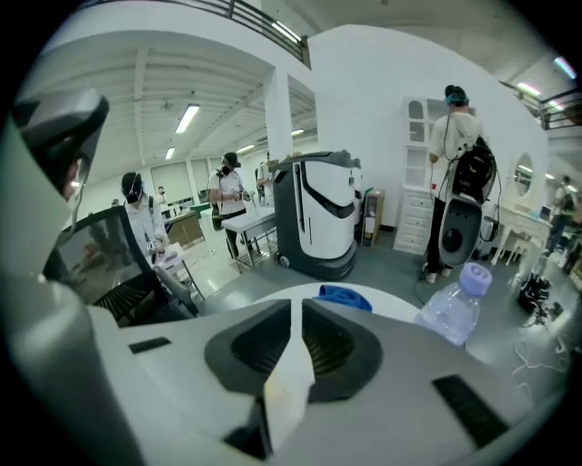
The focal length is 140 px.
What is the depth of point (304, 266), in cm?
125.1
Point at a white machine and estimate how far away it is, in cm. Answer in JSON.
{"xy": [312, 185], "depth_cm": 94.7}
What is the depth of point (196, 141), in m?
3.43
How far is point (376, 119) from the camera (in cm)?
139.8
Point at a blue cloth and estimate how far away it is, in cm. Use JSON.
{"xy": [340, 295], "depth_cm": 25.9}
